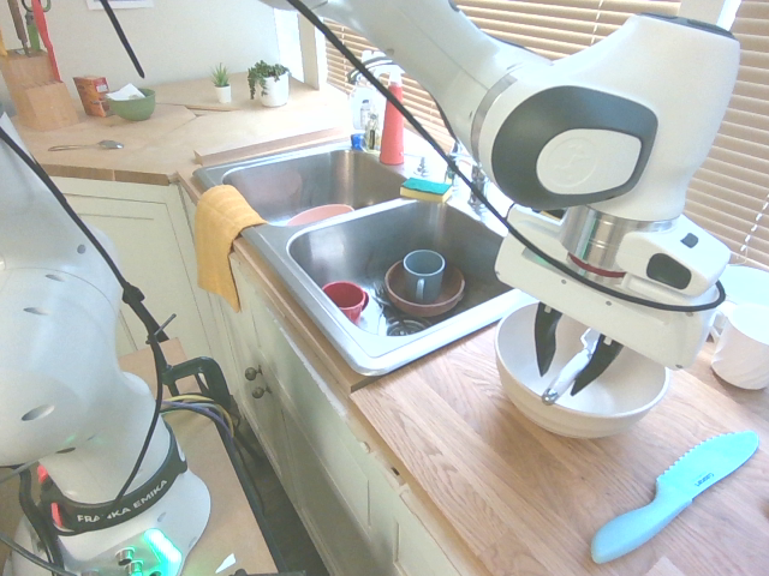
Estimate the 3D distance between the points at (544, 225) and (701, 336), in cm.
15.7
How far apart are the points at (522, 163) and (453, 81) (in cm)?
12.5
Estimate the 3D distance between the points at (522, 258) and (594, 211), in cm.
10.9
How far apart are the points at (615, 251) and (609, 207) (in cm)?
3.7
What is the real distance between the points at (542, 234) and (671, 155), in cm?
13.4
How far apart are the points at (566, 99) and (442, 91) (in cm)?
13.2
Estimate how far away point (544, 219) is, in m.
0.453
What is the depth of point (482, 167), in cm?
35.6
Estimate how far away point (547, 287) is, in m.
0.464
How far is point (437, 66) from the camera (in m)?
0.383
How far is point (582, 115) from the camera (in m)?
0.292
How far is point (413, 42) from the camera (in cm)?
36.5
